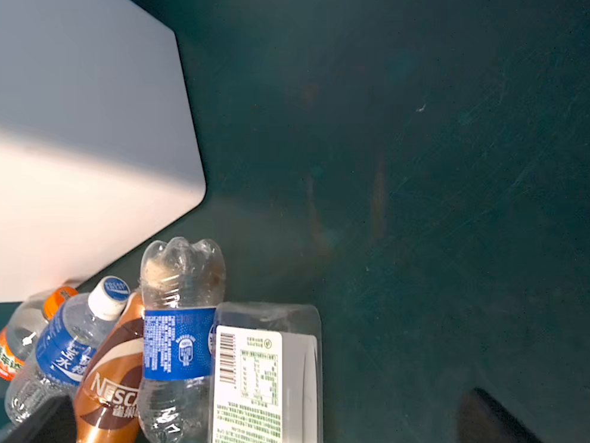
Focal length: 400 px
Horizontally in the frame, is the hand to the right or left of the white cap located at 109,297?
Right.
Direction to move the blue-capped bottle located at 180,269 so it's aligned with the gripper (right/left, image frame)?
Right.
